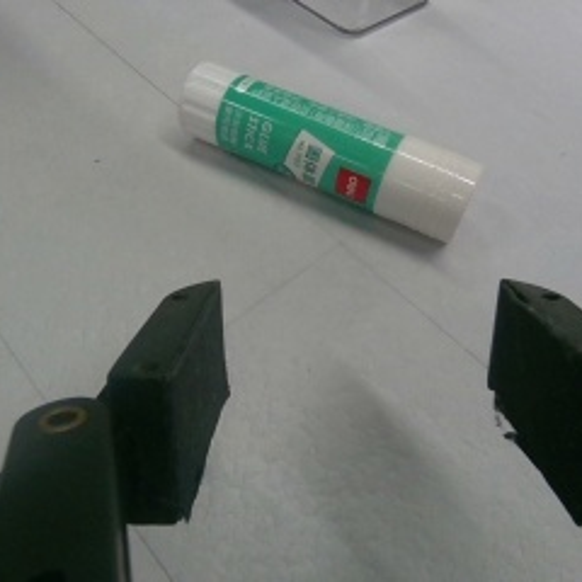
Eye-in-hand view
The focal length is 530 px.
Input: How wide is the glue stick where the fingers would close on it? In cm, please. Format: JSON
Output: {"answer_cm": 2.2}
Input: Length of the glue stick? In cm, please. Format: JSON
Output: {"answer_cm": 9.4}
